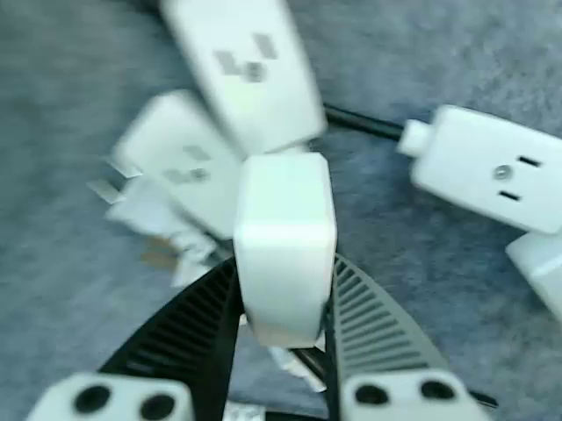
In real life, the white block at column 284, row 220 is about 2.4 inches long.
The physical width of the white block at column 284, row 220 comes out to 1.0 inches.
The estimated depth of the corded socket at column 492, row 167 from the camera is 5.1 inches.
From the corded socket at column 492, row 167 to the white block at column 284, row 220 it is 3.1 inches.
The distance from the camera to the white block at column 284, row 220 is 3.8 inches.
